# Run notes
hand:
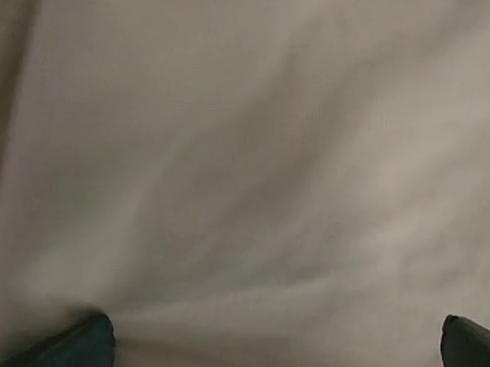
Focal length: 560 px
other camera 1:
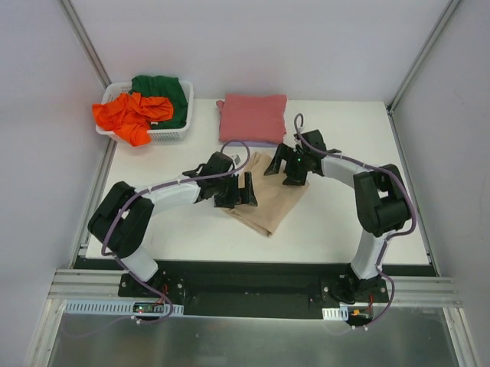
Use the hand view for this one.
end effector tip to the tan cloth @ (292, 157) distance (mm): 49
